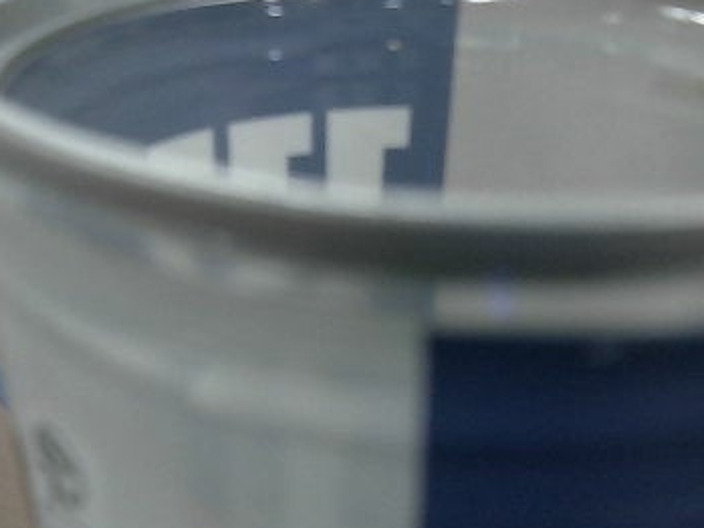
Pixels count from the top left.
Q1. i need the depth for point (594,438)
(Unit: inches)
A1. 3.8

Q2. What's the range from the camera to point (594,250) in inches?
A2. 3.5

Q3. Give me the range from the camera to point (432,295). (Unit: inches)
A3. 4.1

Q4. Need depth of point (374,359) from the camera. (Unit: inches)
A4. 4.2

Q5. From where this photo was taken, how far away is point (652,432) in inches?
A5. 3.7

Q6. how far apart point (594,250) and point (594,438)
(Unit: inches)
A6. 0.8

